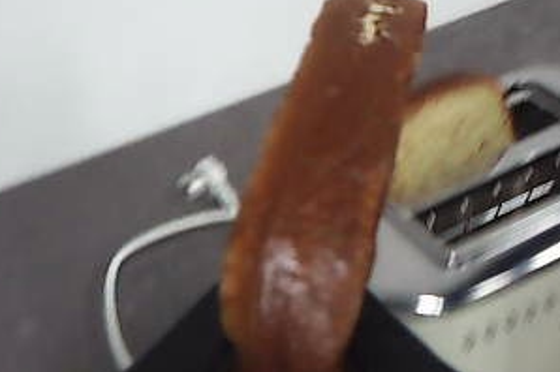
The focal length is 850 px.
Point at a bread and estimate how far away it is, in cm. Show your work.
Position in the image: (457, 130)
Opposite edges: (420, 90), (463, 180)
Span in pixels = sqrt((463 - 420)^2 + (180 - 90)^2) = 100 px
Physical span: about 6.2 cm
Depth = focal length * physical span / span in pixels = 850 * 6.2 / 100 = 52.7 cm
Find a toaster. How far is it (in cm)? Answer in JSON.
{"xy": [538, 273], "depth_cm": 45.1}
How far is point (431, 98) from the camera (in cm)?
51.3
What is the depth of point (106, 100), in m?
0.87
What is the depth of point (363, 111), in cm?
10.6
